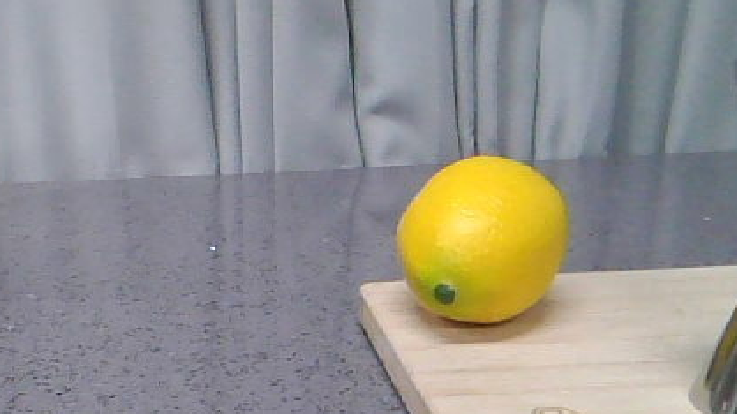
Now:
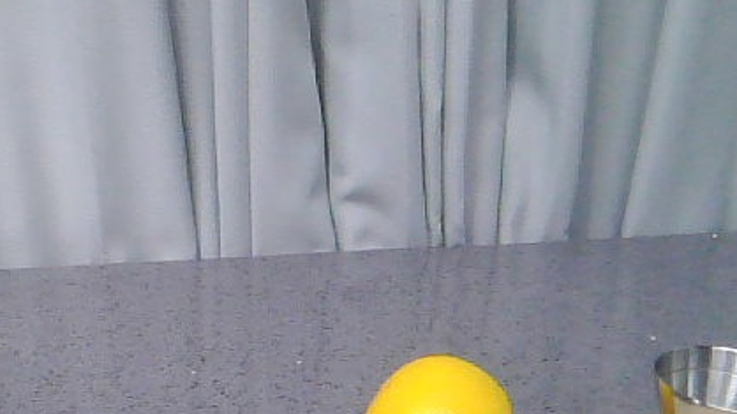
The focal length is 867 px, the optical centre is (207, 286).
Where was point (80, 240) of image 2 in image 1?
[95, 152]
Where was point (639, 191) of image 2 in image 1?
[682, 102]
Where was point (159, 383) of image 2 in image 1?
[177, 255]
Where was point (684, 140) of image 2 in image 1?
[729, 46]
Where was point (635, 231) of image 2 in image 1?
[679, 147]
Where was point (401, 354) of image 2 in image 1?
hidden
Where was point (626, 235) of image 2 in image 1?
[669, 150]
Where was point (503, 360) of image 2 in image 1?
hidden
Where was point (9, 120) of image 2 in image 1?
[24, 22]
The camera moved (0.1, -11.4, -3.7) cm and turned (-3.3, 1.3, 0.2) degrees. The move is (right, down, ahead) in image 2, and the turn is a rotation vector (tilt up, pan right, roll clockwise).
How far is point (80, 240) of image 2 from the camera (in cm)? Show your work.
Match in image 1: (95, 152)
Lens distortion: small
With the camera's turn undone = (95, 152) rotated by (3.3, -1.3, -0.2) degrees = (73, 100)
Shift in y = 100 − 240 = -140 px
Pixels from centre = 100 − 286 = -186 px
Depth = (focal length × move down − pixels from centre × move ahead) ÷ shift = (867 × (-11.4) − (-186) × (-3.7)) ÷ (-140) = (-9883.8 − 688.2) ÷ (-140) = -10572 ÷ (-140) = 75.5 cm
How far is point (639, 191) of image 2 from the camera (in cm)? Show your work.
Match in image 1: (682, 102)
Lens distortion: small
With the camera's turn undone = (682, 102) rotated by (3.3, -1.3, -0.2) degrees = (662, 50)
Shift in y = 50 − 191 = -141 px
Pixels from centre = 50 − 286 = -236 px
Depth = (focal length × move down − pixels from centre × move ahead) ÷ shift = (867 × (-11.4) − (-236) × (-3.7)) ÷ (-141) = (-9883.8 − 873.2) ÷ (-141) = -10757 ÷ (-141) = 76.3 cm
